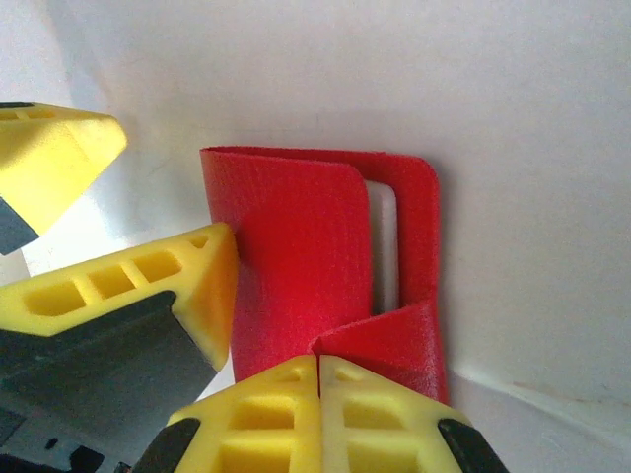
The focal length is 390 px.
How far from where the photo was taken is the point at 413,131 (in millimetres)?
86

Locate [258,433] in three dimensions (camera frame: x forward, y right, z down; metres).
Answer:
(0.061, -0.009, 0.031)

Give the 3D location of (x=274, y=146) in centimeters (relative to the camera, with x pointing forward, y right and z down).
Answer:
(11.9, -1.2, -2.8)

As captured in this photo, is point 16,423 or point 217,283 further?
point 217,283

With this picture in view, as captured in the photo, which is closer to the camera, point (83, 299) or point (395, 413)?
point (395, 413)

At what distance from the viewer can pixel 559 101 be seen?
0.066 m

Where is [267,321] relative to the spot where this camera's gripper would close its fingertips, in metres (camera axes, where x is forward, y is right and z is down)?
(0.031, -0.016, -0.006)

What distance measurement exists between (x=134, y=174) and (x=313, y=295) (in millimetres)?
139

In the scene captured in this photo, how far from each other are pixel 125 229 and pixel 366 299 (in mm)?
188

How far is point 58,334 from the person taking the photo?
0.077 meters

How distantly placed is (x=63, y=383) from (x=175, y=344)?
0.94 inches

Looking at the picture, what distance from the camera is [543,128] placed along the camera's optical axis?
0.225ft

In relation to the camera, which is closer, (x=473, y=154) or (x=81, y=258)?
(x=473, y=154)

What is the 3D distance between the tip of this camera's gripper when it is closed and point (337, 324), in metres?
0.013

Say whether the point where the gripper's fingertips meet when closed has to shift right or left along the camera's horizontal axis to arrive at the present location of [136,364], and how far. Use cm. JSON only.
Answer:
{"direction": "left", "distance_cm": 4.2}

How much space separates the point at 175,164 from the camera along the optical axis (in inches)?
6.50

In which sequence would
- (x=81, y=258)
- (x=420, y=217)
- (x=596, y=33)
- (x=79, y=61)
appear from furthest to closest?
(x=81, y=258) > (x=79, y=61) > (x=420, y=217) > (x=596, y=33)

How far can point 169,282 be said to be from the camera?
95 millimetres

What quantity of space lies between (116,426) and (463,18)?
117 mm

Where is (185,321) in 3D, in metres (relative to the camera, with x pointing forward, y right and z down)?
(0.092, -0.030, 0.020)

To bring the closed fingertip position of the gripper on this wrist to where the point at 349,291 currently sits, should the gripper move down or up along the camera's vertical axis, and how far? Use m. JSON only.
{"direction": "up", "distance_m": 0.020}

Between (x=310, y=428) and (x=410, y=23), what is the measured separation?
0.261 ft

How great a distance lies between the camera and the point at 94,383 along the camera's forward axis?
8.2 cm

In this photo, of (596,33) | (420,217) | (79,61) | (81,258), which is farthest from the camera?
(81,258)

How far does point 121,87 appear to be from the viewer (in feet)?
0.589

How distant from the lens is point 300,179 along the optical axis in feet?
0.312

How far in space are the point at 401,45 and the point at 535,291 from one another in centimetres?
5.8
